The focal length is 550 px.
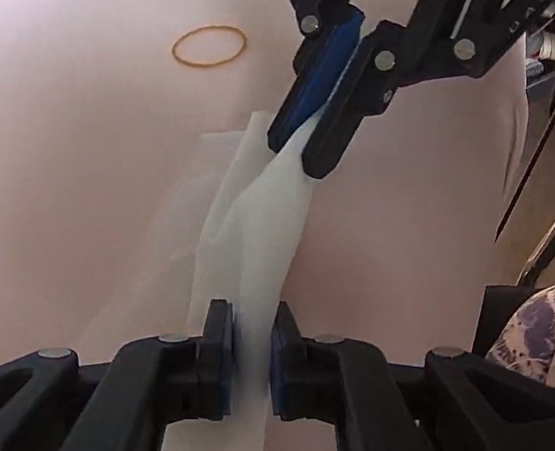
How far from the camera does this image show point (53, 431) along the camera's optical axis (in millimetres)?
78

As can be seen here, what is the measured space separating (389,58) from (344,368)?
0.363 ft

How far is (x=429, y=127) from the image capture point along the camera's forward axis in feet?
0.804

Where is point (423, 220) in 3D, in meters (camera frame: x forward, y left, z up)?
(0.213, -0.058, 0.002)

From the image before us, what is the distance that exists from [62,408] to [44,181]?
18.1cm

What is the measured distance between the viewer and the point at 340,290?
0.642ft

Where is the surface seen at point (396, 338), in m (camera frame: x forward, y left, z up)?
(0.182, -0.041, -0.039)

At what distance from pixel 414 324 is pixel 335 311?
0.092ft

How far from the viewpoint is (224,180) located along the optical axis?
0.218 meters

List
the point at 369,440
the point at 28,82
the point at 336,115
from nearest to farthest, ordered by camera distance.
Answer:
the point at 369,440, the point at 336,115, the point at 28,82

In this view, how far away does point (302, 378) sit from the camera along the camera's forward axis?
0.105 meters

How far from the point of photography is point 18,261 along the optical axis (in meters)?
0.212

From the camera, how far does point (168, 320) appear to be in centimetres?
18.9

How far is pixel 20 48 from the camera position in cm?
33.1

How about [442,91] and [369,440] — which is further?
[442,91]

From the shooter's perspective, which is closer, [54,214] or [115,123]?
[54,214]

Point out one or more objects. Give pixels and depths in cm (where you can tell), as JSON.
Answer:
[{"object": "orange rubber band", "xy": [208, 46]}, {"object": "thin white translucent shopping bag", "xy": [258, 214], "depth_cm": 18.0}]

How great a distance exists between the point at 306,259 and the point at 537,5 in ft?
0.396
